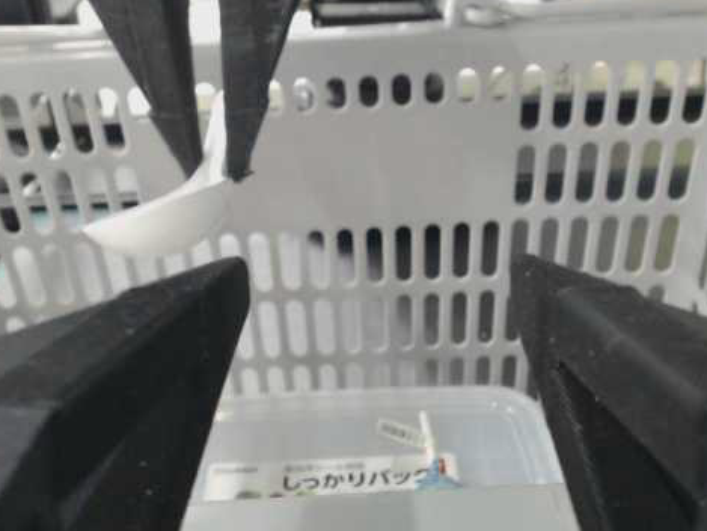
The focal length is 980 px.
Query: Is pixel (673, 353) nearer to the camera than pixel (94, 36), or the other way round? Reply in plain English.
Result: Looking at pixel (94, 36) and pixel (673, 353), what sits nearer the lens is pixel (673, 353).
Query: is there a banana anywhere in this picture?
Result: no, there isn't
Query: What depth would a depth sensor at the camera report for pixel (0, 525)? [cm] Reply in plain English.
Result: The camera is separated from pixel (0, 525) by 7.9 centimetres.
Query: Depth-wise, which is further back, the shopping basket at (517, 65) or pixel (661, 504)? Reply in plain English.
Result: Depth comparison of the shopping basket at (517, 65) and pixel (661, 504): the farther is the shopping basket at (517, 65).
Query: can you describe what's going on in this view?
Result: black gripper fingers come in from both sides, and another pair at the top left holds a white, spoon-like utensil. behind them is a light plastic basket wall full of oblong slots. at the bottom there's a clear plastic container with a japanese label.
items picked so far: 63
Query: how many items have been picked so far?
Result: 63 items
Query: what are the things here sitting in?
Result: they're inside a pale plastic basket with slotted sides.
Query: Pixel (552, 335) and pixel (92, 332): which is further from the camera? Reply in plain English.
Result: Between pixel (552, 335) and pixel (92, 332), the object deeper in the scene is pixel (552, 335).
